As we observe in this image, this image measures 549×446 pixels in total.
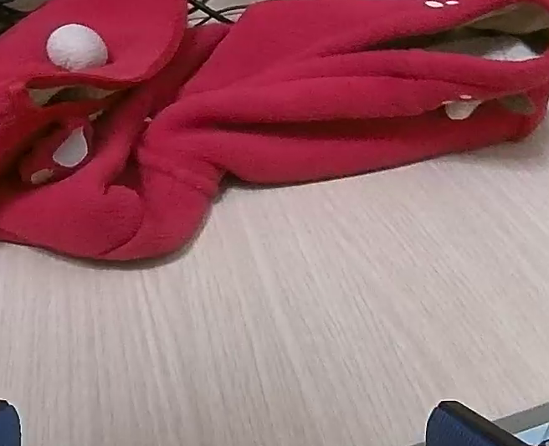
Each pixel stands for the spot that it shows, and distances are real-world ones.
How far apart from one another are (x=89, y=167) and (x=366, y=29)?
17.1 centimetres

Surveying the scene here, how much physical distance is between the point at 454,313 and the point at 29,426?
18.8 centimetres

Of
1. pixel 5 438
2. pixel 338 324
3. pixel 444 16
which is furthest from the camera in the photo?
pixel 444 16

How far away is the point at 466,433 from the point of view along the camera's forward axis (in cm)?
11.5

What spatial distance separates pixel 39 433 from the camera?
21.9 centimetres

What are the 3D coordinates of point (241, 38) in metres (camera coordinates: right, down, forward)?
(-0.021, -0.126, 0.410)

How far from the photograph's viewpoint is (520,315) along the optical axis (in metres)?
0.266

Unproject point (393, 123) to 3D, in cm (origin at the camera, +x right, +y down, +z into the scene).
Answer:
(7.2, -6.0, 36.7)

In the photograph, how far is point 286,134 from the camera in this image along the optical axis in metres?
0.357

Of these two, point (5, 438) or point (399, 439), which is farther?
point (399, 439)

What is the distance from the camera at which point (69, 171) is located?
0.308 m

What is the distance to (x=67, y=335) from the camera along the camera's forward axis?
0.264 m

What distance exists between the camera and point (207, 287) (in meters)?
0.289

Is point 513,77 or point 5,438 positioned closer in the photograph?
point 5,438

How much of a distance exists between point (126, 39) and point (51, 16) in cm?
8.2

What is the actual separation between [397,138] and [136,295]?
7.23 inches

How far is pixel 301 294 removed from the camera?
0.282 meters

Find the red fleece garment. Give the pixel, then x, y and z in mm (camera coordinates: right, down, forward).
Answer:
(180, 112), at (-53, -63, 348)
